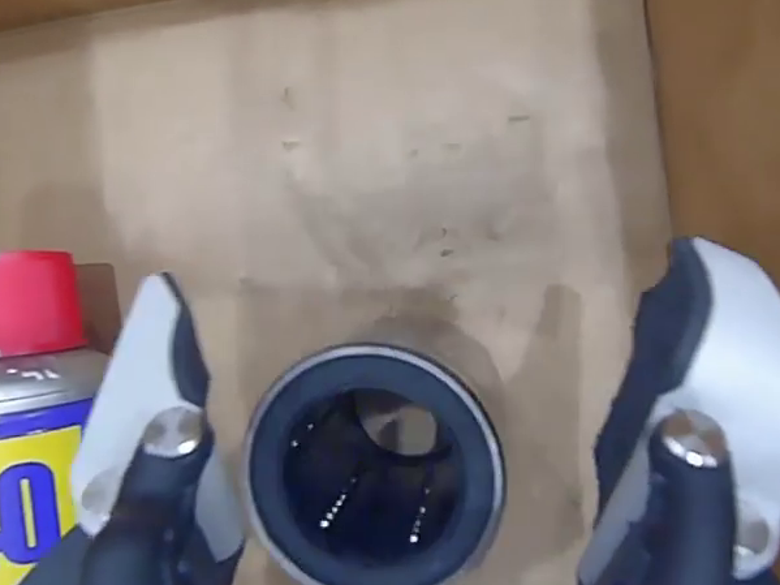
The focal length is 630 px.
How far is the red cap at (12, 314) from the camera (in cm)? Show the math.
Real size ≈ 2.6 cm
Opposite edges: (5, 253), (17, 356)
Apparent size = √((17 − 5)² + (356 − 253)²) = 104 px
Depth = focal length × real size ÷ apparent size = 630 × 2.6 ÷ 104 = 15.8 cm
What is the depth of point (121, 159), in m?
0.196
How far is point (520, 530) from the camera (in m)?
0.184
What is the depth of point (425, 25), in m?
0.186
